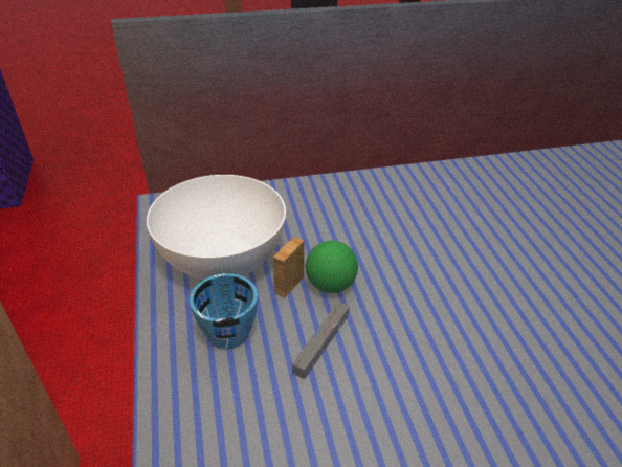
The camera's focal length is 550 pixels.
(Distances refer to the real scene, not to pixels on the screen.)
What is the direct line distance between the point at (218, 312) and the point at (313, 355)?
13.1 cm
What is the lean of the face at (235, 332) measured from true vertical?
11 deg
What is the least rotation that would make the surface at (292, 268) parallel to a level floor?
90 deg
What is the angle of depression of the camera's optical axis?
39 deg
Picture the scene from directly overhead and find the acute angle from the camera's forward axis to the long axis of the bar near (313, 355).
29 deg
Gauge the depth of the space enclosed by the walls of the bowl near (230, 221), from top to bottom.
7.7 cm
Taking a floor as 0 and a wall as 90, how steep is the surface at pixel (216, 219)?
51 deg
